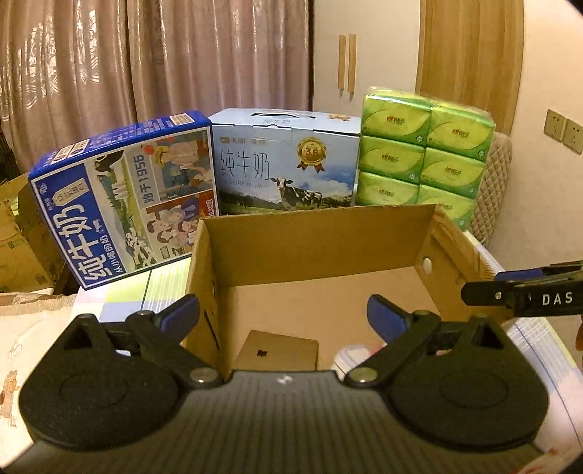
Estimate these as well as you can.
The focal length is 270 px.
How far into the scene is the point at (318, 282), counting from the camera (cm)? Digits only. 41
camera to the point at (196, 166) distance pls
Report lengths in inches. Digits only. 15
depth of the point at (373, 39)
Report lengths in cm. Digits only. 65
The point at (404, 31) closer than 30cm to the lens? No
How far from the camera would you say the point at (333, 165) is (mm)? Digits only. 411
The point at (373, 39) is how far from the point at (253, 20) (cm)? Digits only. 65
